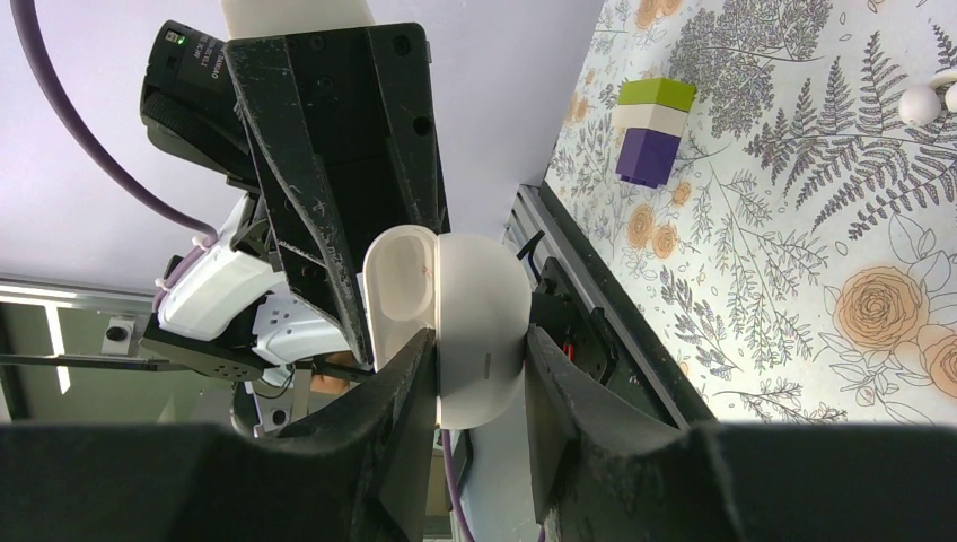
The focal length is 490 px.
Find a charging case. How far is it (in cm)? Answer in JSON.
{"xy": [447, 285], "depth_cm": 12.3}
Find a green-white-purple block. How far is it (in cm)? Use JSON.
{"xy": [649, 147], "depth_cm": 38.6}
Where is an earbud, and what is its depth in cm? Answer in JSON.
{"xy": [919, 107], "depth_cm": 20.9}
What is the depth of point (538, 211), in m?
0.675
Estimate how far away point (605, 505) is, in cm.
5.6
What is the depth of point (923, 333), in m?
0.206
